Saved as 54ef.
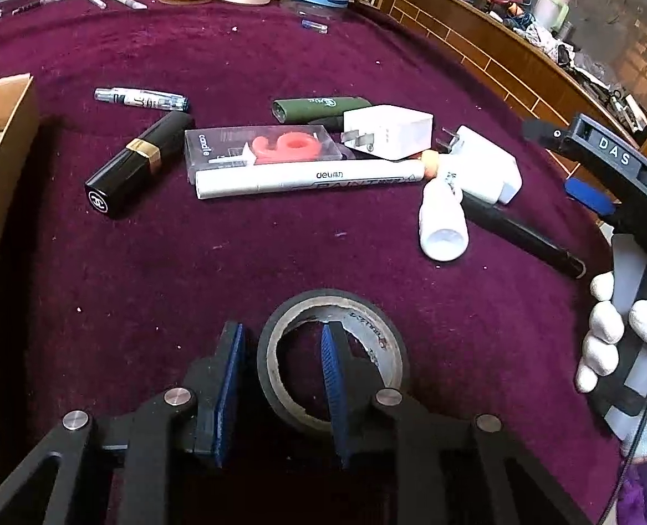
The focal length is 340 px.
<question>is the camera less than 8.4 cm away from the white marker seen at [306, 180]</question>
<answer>No</answer>
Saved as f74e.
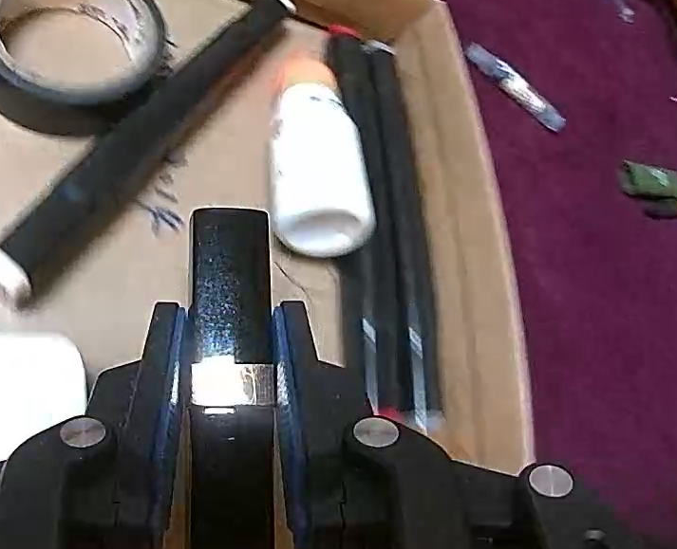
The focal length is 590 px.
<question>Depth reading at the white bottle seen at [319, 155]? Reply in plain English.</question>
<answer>Approximately 15.7 cm.</answer>
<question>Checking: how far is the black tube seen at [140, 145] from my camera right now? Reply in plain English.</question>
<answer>Estimated at 14.1 cm.</answer>
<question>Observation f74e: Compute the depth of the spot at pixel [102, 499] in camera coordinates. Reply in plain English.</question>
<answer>It's about 7.1 cm away.</answer>
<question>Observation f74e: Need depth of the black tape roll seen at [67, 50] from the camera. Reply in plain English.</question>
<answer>It's about 15.1 cm away.</answer>
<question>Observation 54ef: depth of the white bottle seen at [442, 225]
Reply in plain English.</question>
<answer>About 16.7 cm.</answer>
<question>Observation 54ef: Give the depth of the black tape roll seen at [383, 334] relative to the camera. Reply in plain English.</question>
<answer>It's roughly 13.1 cm from the lens.</answer>
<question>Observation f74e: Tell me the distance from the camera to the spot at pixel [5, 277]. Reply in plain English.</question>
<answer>The camera is 11.1 cm from the spot at pixel [5, 277].</answer>
